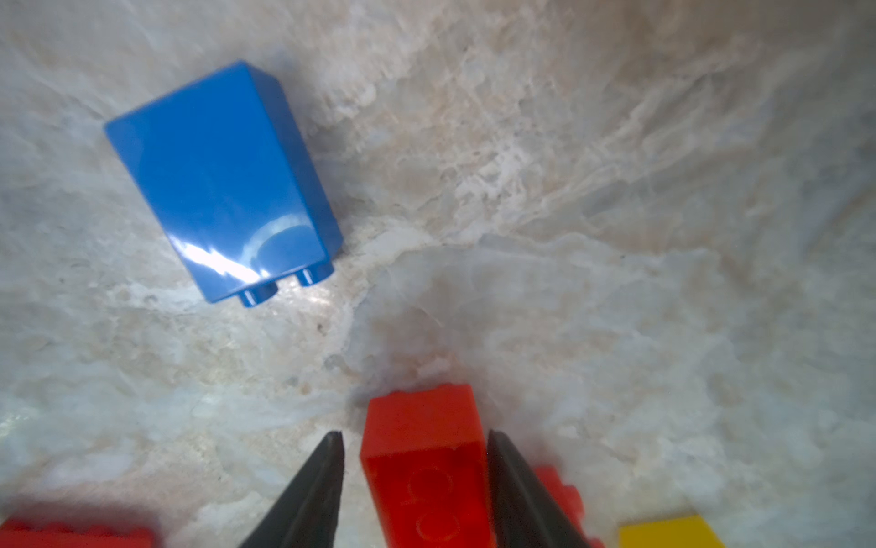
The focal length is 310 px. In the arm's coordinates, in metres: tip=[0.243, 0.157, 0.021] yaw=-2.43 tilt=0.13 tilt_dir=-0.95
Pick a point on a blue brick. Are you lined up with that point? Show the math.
Blue brick: at (222, 181)
Where the gripper would land: (412, 449)
Gap right in the image ≈ -0.040 m
Gap up in the image ≈ 0.075 m
Image right, in the arm's axes = (cos(yaw), sin(yaw)) = (cos(-2.43), sin(-2.43)) = (-0.757, -0.653)
Image up, in the arm's axes = (-sin(yaw), cos(yaw)) = (0.653, -0.757)
Move = gap right × image right + gap up × image up = -0.040 × (-0.757, -0.653) + 0.075 × (0.653, -0.757) = (0.079, -0.031) m
Target = tip + move = (0.243, 0.157) + (0.079, -0.031) = (0.322, 0.126) m
Length of the move = √(0.079² + (-0.031)²) = 0.085 m
Lined up (within 0.02 m)? 0.085 ≥ 0.02, so no
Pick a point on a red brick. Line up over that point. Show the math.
Red brick: at (427, 474)
Where the gripper would land: (412, 449)
Gap right in the image ≈ 0.003 m
Gap up in the image ≈ 0.007 m (as if seen from straight overhead; perspective puts the point's pixel below the landing spot)
Image right, in the arm's axes = (cos(yaw), sin(yaw)) = (cos(-2.43), sin(-2.43)) = (-0.757, -0.653)
Image up, in the arm's axes = (-sin(yaw), cos(yaw)) = (0.653, -0.757)
Move = gap right × image right + gap up × image up = 0.003 × (-0.757, -0.653) + 0.007 × (0.653, -0.757) = (0.002, -0.007) m
Target = tip + move = (0.243, 0.157) + (0.002, -0.007) = (0.245, 0.150) m
Length of the move = √(0.002² + (-0.007)²) = 0.007 m
Lined up already (within 0.02 m)? 0.007 < 0.02, so yes
